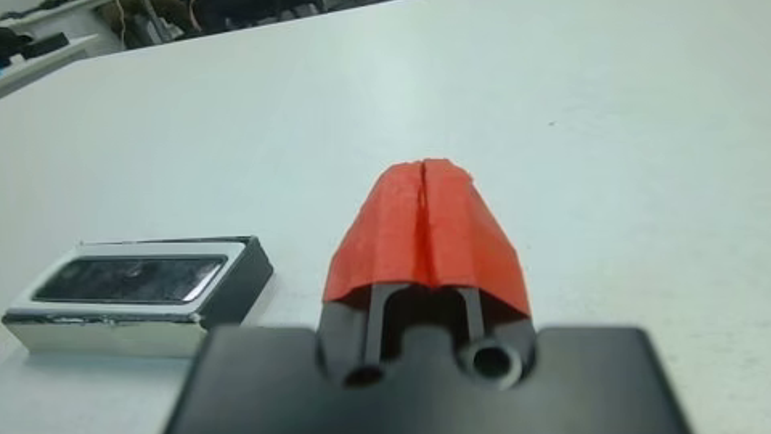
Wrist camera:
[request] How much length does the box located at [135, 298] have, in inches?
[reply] 4.2 inches.
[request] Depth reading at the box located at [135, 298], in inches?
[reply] 7.6 inches.
